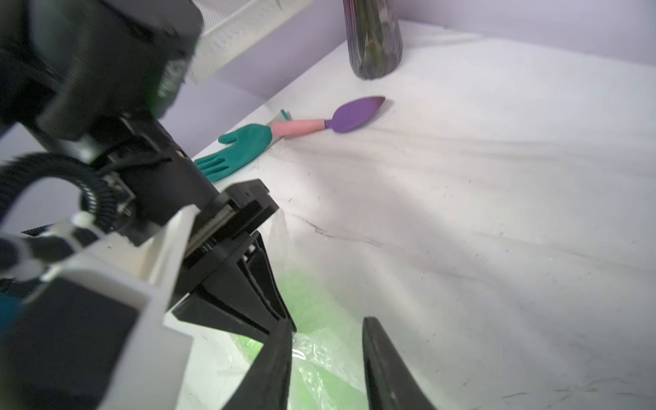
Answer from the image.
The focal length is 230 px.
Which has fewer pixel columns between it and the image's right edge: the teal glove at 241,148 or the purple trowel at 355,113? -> the purple trowel
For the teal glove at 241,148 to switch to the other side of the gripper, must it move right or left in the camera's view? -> right
